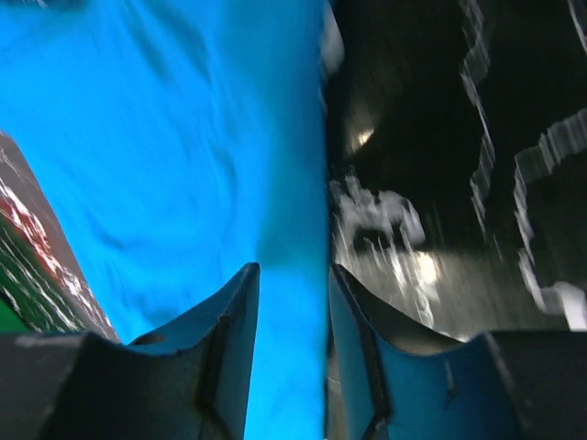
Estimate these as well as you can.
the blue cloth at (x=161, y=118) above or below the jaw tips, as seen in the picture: above
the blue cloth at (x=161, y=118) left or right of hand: left
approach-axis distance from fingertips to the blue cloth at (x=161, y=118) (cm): 6
